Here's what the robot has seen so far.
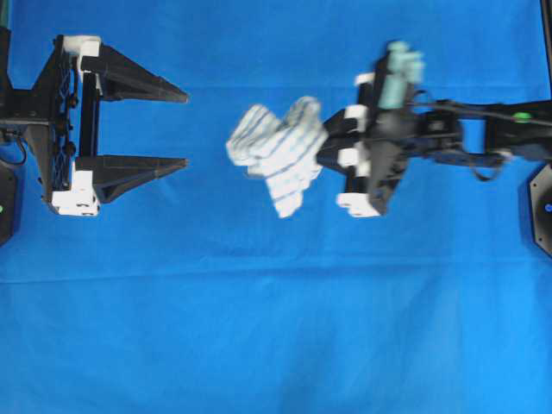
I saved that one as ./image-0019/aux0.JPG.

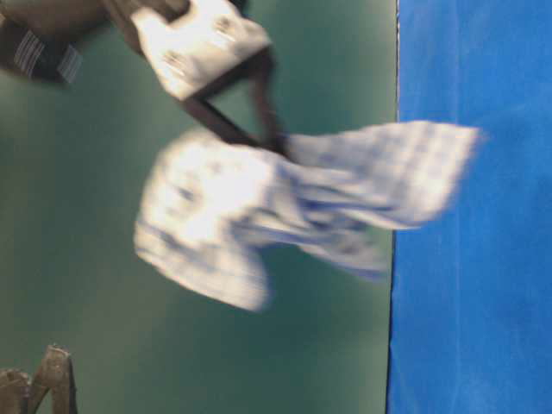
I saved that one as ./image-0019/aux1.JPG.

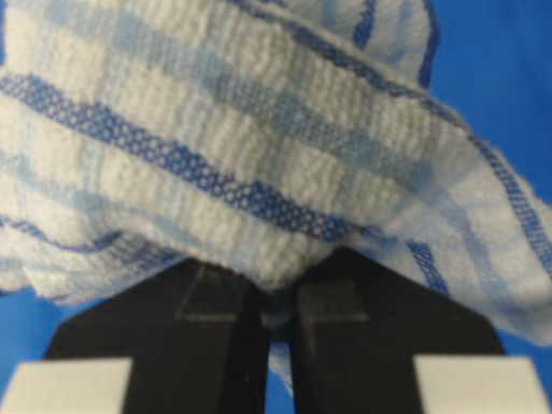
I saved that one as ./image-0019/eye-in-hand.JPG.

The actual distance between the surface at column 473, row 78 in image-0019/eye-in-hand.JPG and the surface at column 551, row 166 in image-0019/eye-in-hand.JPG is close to 7 cm.
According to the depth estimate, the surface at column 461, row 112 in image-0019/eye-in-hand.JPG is 39 cm from the camera.
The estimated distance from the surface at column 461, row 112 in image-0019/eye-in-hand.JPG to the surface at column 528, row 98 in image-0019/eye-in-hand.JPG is 4 cm.
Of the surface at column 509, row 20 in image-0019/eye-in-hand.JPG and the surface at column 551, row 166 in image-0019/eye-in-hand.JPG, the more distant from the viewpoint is the surface at column 509, row 20 in image-0019/eye-in-hand.JPG.
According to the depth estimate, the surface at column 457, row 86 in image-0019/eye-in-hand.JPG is 40 cm from the camera.
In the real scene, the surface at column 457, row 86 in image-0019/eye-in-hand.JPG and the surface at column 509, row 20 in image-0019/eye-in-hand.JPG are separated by 6 cm, point to point.
